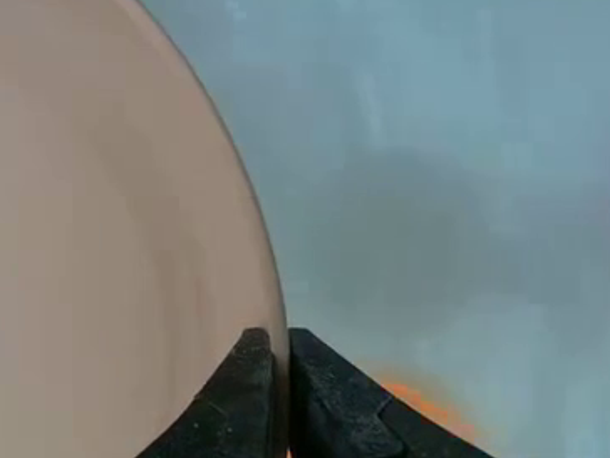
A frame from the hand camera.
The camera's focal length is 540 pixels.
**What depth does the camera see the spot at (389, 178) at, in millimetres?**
Roughly 318 mm

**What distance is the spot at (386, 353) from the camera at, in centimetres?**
Roughly 32.0 cm

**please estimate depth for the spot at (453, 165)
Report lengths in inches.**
Roughly 12.0 in

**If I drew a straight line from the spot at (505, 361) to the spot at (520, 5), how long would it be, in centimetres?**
Roughly 18.2 cm

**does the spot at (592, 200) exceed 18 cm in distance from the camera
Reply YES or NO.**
YES

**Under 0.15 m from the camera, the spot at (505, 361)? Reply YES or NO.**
NO

